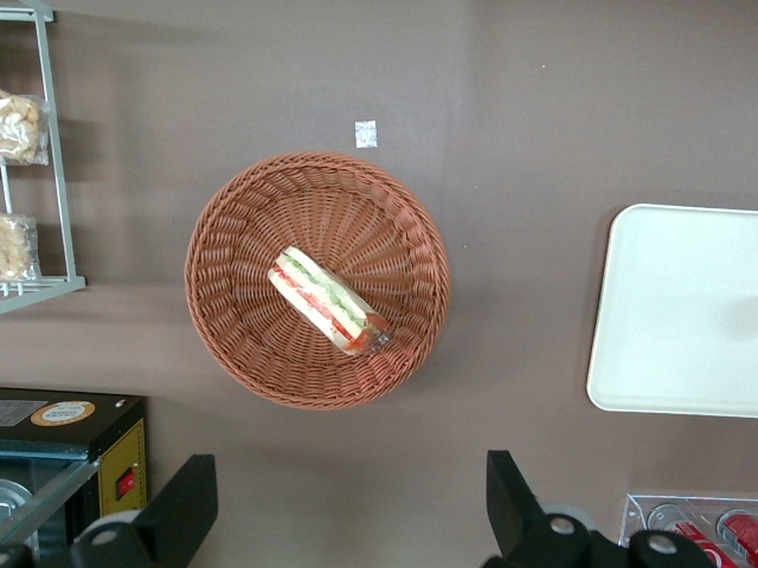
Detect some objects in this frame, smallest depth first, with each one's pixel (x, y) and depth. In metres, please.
wrapped sandwich: [354, 327], 0.460 m
clear plastic snack bag: [24, 120], 0.475 m
black and yellow machine: [70, 460], 0.478 m
gray metal rack: [13, 296], 0.479 m
clear plastic snack bag: [19, 262], 0.485 m
brown wicker basket: [353, 217], 0.541 m
white tray: [676, 329], 0.578 m
red soda can: [669, 517], 0.610 m
clear plastic bin: [705, 512], 0.614 m

